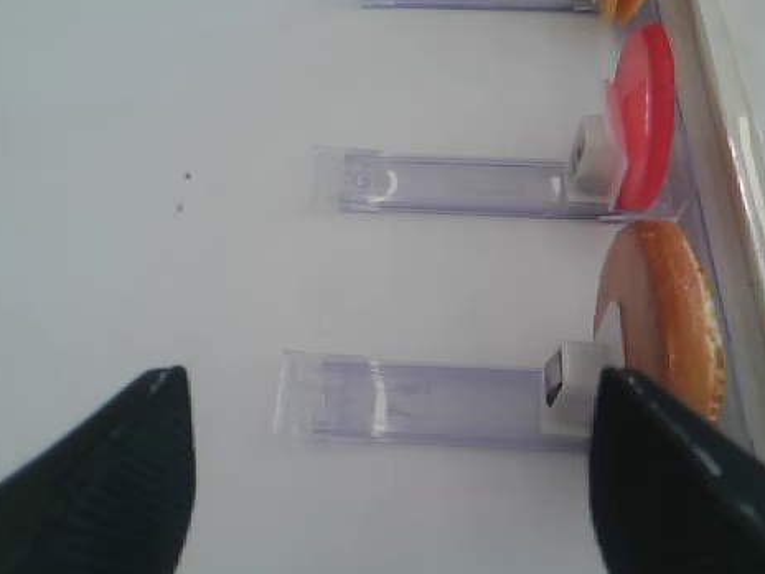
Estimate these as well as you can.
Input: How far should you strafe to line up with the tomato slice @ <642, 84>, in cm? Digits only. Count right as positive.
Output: 10.7
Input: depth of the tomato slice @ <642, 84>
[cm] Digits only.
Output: 33.5
